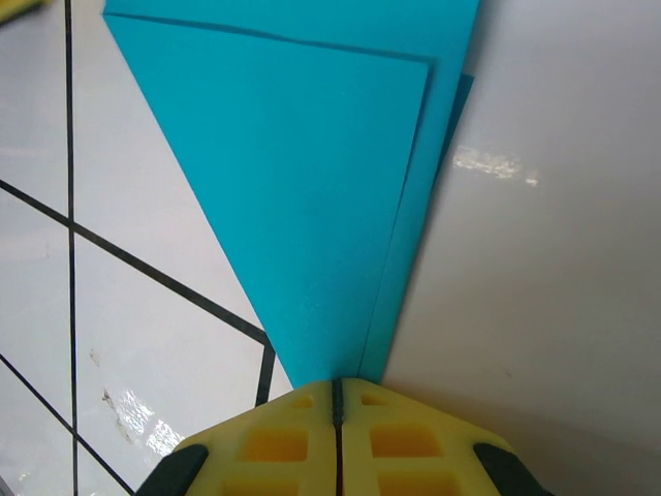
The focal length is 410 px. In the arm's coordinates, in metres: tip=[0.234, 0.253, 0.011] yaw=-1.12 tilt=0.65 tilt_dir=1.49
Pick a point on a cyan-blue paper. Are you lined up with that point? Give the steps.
Cyan-blue paper: pixel (302, 113)
Going straight down, the gripper lands at: (344, 398)
Offset right in the image ~ -0.005 m
Offset up in the image ~ 0.063 m
Image right, in the arm's axes = (cos(yaw), sin(yaw)) = (cos(-1.12), sin(-1.12)) = (0.436, -0.900)
Image up, in the arm's axes = (-sin(yaw), cos(yaw)) = (0.900, 0.436)
Move = offset right * image right + offset up * image up = -0.005 * (0.436, -0.900) + 0.063 * (0.900, 0.436) = (0.055, 0.032) m
Target = tip + move = (0.234, 0.253) + (0.055, 0.032) = (0.289, 0.285) m
Distance to move = sqrt(0.055**2 + 0.032**2) = 0.064 m
Lined up (within 0.02 m)? 0.064 >= 0.02, so no
